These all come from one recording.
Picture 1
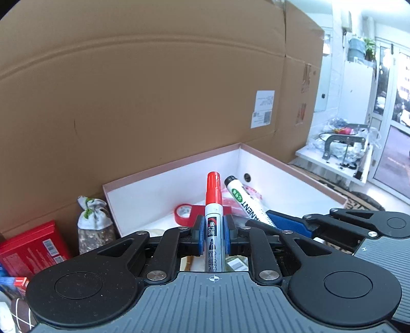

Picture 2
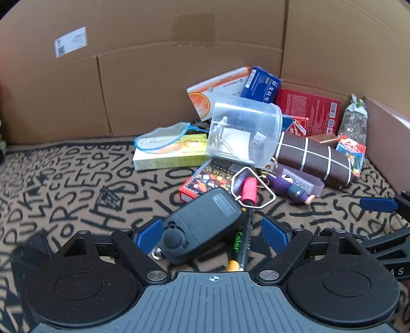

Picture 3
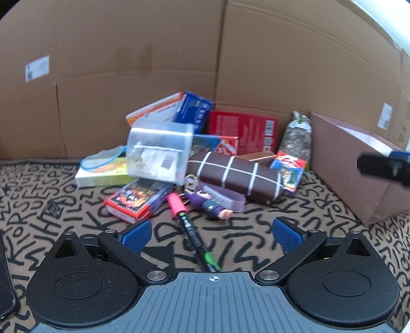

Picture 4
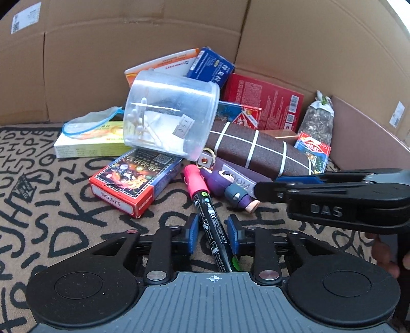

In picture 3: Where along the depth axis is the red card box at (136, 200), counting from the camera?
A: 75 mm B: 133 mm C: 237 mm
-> C
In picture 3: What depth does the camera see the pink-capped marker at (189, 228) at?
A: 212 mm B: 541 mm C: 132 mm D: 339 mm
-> A
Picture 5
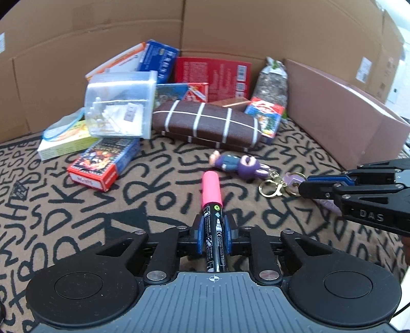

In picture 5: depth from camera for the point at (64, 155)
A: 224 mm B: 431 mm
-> A
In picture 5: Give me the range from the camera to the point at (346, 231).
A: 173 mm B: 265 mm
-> A
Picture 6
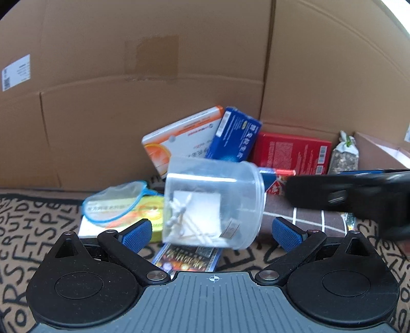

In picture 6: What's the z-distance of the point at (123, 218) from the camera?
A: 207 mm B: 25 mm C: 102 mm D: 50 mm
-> A
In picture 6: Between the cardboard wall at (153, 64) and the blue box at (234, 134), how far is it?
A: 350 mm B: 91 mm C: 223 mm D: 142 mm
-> D
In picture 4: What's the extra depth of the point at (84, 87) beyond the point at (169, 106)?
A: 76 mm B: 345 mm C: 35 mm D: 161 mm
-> A
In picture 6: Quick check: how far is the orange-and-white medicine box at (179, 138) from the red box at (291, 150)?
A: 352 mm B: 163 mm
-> B
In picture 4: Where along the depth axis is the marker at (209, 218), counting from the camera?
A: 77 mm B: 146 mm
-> B
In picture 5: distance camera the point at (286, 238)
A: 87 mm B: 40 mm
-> A
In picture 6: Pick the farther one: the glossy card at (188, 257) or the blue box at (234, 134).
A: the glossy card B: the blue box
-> B
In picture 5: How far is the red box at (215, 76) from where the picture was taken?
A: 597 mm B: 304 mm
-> B
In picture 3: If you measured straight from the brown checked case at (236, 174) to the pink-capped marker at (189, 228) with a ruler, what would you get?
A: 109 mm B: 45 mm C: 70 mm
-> A
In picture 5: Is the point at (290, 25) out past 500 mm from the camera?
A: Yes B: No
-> B
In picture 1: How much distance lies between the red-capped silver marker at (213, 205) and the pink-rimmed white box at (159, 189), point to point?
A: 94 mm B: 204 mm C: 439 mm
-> B
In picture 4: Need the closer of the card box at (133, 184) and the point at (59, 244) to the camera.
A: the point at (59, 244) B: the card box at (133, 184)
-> A
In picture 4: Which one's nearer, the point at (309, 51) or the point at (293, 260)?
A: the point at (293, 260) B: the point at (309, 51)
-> A
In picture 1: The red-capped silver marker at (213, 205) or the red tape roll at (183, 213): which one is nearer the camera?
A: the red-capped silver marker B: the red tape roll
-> A
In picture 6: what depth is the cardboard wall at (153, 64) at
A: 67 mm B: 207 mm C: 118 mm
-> B
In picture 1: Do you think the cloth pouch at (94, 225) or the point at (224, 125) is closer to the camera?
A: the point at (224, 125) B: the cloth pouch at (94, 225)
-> B
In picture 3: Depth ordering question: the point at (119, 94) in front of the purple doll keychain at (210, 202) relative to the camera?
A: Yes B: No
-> B
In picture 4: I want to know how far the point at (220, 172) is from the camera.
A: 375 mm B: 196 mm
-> B
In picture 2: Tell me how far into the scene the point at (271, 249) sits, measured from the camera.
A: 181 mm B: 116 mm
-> A
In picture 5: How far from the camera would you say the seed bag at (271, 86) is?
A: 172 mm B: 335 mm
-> B
